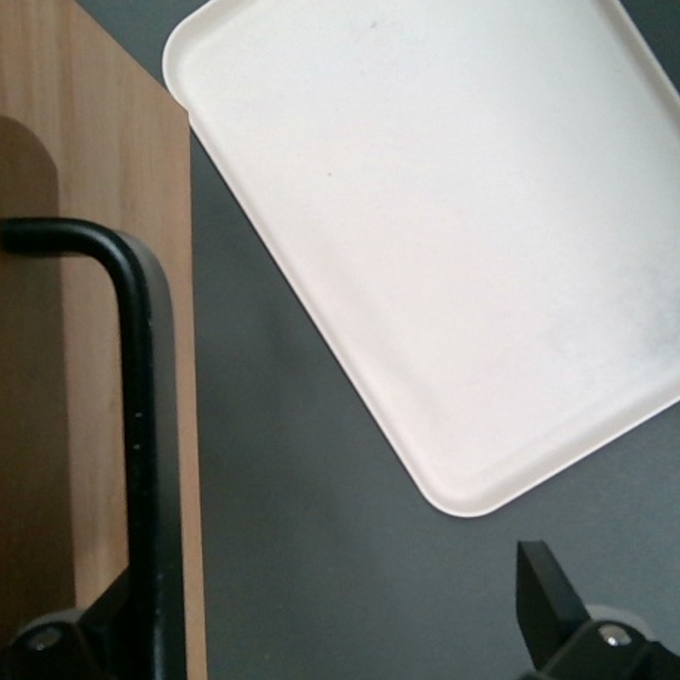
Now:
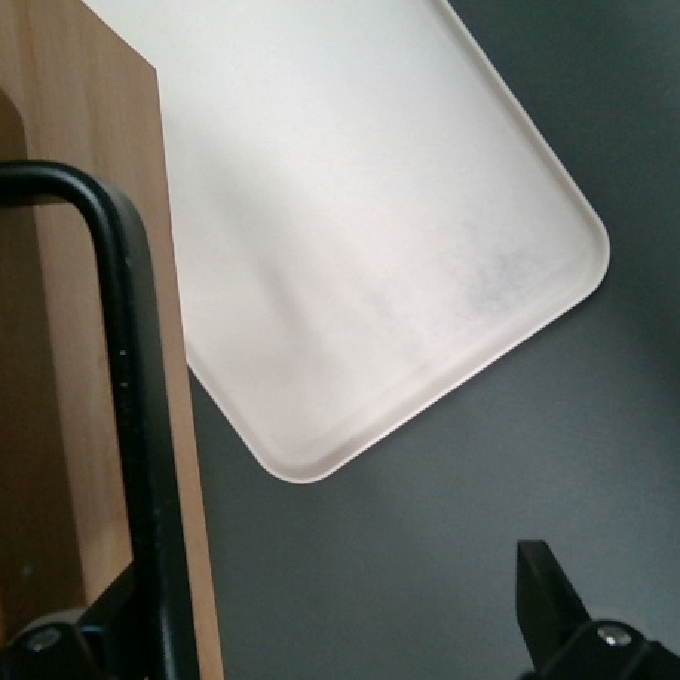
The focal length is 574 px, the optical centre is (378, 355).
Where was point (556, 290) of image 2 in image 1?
out of view
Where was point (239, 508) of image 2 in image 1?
[393, 539]
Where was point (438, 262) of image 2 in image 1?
[617, 302]
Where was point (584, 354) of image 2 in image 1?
out of view
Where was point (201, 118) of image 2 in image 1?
[386, 147]
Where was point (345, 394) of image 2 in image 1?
[513, 429]
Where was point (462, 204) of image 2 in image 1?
[645, 246]
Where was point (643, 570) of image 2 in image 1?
out of view
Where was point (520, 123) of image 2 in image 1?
out of view
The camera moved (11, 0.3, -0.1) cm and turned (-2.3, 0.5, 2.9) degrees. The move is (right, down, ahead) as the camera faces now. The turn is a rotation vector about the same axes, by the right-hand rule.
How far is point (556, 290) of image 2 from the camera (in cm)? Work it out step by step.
Same point in image 1: out of view, so can't triangulate
Depth by eye ≈ 36.3 cm
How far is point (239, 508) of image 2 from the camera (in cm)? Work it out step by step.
Same point in image 1: (393, 539)
Lens distortion: small
Without the rotation = (393, 539) rotated by (2.3, -0.5, -2.9) degrees = (396, 513)
Parallax in x = 396 − 239 = 157 px
Pixels from centre = 396 − 378 = 18 px
Depth = (focal length × move right − pixels from centre × move ahead) ÷ parallax = (574 × 11 − 18 × (-0.1)) ÷ 157 = (6314 − (-1.8)) ÷ 157 = 6315.8 ÷ 157 = 40.2 cm
